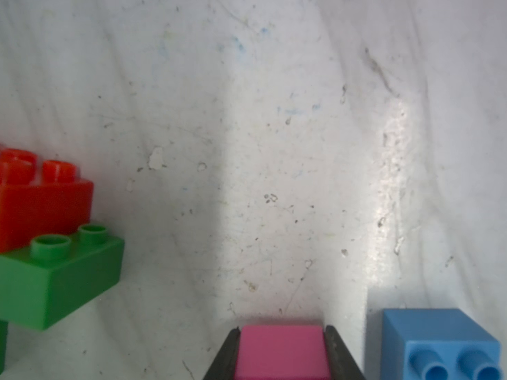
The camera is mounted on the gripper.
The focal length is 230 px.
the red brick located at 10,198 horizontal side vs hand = left
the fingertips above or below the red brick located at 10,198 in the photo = below
